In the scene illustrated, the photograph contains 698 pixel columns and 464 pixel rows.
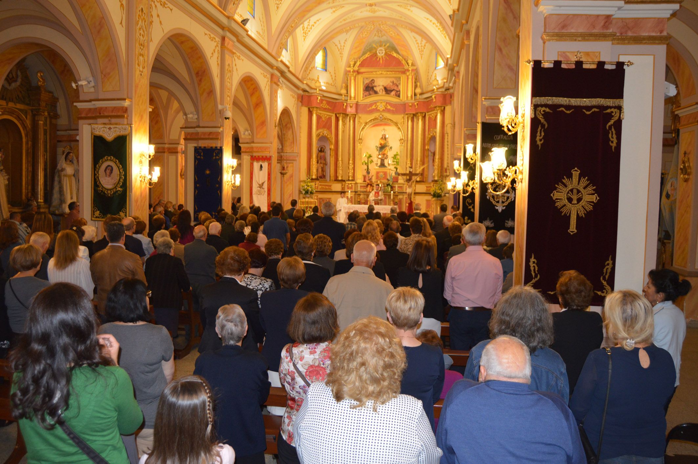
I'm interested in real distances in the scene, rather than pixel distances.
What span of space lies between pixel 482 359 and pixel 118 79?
10.4m

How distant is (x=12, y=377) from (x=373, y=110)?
2723 cm

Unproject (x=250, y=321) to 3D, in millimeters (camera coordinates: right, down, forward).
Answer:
(-838, 763, 4430)

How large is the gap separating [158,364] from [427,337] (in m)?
1.77

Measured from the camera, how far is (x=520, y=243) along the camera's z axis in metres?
5.64

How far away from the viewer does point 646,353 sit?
2777mm

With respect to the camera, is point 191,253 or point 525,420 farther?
point 191,253

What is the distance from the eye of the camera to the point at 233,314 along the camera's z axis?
302cm

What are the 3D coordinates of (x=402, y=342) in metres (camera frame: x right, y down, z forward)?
(0.31, 0.64, 3.01)

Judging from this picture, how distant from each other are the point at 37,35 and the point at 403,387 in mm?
12276

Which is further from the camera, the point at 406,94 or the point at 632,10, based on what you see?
the point at 406,94

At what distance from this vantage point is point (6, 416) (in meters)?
3.65

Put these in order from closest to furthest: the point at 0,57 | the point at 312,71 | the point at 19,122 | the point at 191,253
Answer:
the point at 191,253, the point at 0,57, the point at 19,122, the point at 312,71

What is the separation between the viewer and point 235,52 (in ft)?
53.6

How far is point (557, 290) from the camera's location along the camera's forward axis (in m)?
3.68

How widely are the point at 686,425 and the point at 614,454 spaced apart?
535 millimetres

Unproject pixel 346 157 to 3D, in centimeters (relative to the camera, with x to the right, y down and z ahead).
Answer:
(-15, -410, 2848)

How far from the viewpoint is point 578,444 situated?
7.10 ft

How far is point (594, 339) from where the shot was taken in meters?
3.53

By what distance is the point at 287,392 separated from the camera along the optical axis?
123 inches

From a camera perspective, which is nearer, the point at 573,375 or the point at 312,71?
the point at 573,375

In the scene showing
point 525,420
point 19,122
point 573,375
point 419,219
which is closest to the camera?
point 525,420

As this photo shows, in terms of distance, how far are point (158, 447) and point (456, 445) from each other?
47.2 inches
